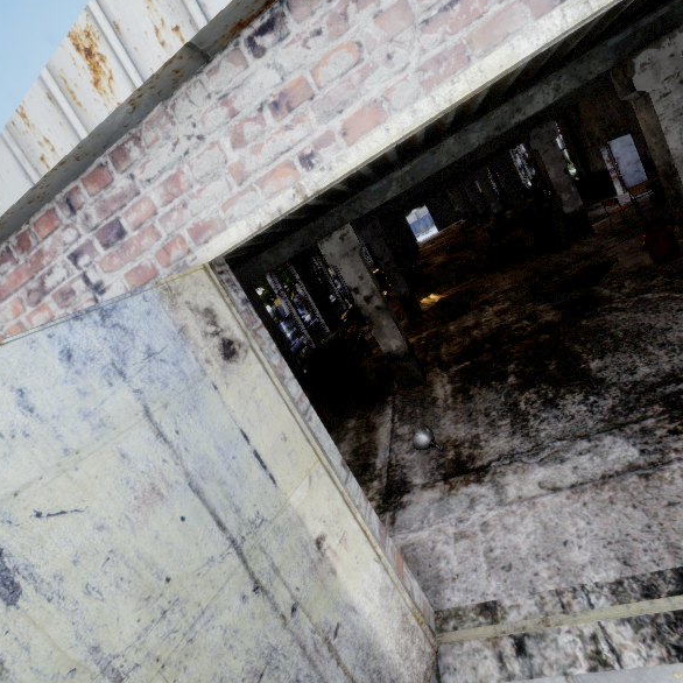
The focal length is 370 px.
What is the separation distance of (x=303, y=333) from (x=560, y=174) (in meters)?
9.57

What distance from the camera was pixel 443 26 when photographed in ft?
6.58

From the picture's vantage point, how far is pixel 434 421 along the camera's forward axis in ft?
22.8

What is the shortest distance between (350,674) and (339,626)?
0.30 m

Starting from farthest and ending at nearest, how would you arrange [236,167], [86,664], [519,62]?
[236,167] > [519,62] > [86,664]

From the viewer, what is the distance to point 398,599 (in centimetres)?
321

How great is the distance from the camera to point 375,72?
2134mm

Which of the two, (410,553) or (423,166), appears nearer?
(410,553)

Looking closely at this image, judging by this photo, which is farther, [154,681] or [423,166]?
[423,166]

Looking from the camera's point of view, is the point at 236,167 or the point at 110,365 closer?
the point at 110,365

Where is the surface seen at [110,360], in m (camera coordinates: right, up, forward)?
(-1.28, -0.10, 2.01)

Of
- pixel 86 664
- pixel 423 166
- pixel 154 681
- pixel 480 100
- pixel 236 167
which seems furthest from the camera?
pixel 423 166

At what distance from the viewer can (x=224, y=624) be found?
2110mm

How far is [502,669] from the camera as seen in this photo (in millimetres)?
3153

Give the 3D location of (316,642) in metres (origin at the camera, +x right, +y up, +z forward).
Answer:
(-0.17, -1.98, 2.52)

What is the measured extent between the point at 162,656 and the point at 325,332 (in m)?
12.5

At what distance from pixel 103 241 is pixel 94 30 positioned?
1343 millimetres

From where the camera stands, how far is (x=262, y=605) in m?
2.31

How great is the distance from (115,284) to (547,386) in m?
6.18

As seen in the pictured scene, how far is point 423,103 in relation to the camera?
6.99 ft

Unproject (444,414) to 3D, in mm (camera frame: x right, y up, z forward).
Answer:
(1880, -1327, 6976)

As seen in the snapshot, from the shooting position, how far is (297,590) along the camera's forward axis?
2517 mm

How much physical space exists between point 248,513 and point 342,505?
2.92 feet
